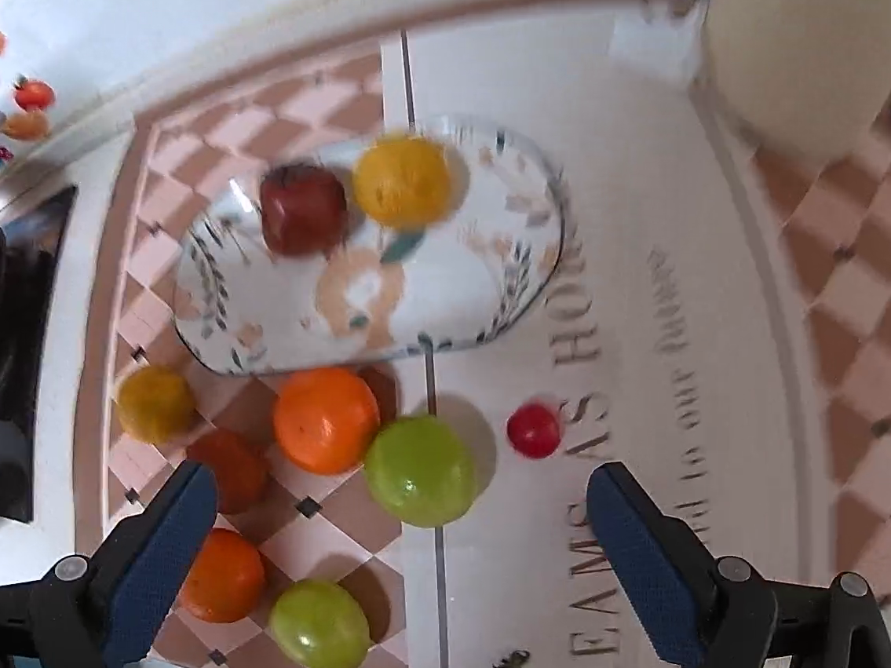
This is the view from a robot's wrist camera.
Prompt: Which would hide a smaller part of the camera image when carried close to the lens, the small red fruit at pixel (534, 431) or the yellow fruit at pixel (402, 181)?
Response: The small red fruit

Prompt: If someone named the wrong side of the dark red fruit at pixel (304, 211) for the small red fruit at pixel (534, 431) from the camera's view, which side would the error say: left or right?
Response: Left

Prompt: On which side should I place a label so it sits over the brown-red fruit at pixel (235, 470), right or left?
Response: Left

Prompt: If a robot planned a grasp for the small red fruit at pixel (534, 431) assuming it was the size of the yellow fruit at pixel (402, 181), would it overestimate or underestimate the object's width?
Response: Overestimate

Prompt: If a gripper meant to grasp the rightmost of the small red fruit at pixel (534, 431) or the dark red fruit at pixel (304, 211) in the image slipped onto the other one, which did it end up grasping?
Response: The dark red fruit

